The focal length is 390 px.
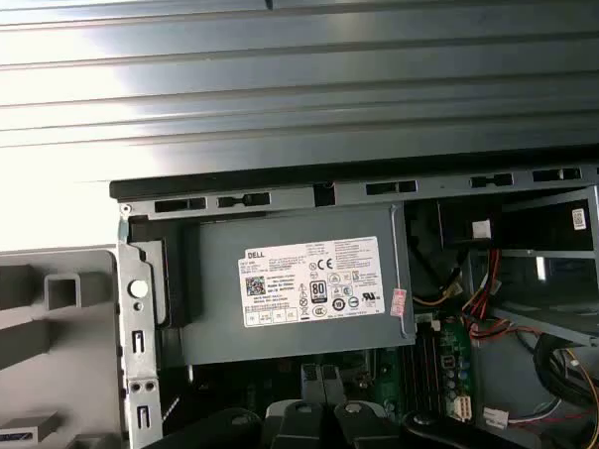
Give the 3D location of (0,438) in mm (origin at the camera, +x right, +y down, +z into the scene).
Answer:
(-256, 184, 326)

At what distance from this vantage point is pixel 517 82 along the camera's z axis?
0.393 meters

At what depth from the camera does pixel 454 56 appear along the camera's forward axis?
39.2 centimetres

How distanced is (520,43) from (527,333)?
28.7 centimetres

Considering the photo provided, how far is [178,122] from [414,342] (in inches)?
11.58

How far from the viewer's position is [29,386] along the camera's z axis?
35.4cm

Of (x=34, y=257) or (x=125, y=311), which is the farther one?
(x=34, y=257)

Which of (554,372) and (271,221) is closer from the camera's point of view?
(271,221)

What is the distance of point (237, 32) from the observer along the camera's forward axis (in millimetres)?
386

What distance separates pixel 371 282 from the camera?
0.708 ft

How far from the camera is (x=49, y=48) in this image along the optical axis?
380 mm

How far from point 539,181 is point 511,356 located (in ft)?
0.738

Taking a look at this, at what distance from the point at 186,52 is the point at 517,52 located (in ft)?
1.078

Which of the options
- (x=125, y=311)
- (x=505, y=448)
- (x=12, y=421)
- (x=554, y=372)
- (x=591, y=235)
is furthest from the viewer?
(x=12, y=421)

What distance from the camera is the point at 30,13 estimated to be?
15.00 inches

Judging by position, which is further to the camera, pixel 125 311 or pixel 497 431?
pixel 497 431

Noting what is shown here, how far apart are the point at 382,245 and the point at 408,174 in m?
0.040

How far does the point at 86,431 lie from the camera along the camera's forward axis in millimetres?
353

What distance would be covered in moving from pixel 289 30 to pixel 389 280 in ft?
0.943

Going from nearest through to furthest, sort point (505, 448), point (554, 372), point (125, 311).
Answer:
point (505, 448), point (125, 311), point (554, 372)

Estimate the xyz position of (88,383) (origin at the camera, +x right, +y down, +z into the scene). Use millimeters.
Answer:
(-196, 148, 356)

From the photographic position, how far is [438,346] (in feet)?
1.148

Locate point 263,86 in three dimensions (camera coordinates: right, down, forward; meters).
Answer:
(-0.035, -0.134, 0.384)
